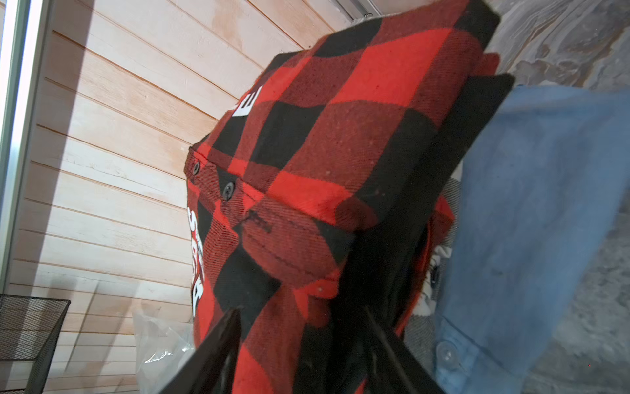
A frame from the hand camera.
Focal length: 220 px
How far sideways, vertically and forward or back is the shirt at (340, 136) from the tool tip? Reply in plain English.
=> The three-part move needed to put the fingertips on the shirt at (340, 136) is 0.6 in to the right, 2.6 in up and 1.3 in forward.
